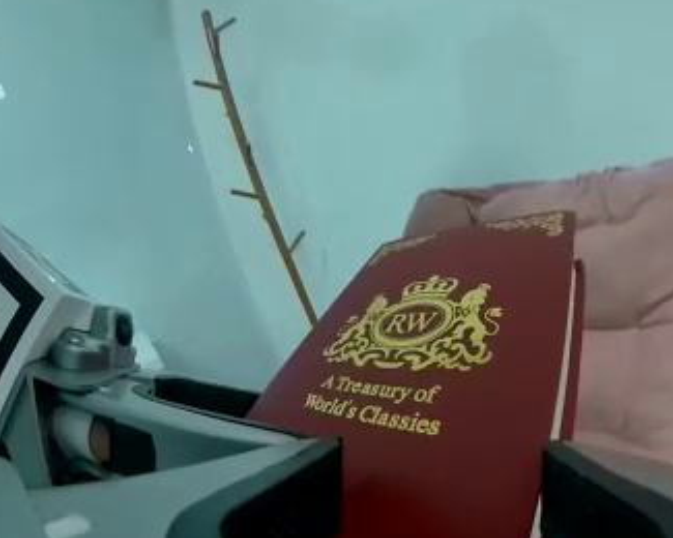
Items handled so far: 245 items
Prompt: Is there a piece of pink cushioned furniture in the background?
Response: Yes, there is.

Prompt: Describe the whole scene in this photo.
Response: A gripper with dark fingertips is at a dark red hardcover book decorated with a gold crest and lettering. Behind it are a pink cushioned seat and a thin wooden stand with short pegs. The wall in the background is a plain pale blue-green.

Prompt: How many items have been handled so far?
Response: 245 items

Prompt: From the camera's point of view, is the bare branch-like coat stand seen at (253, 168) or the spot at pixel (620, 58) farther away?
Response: The bare branch-like coat stand seen at (253, 168)

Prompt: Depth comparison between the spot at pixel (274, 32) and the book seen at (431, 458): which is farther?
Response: The spot at pixel (274, 32)

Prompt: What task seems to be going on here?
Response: Gripping or handling a book

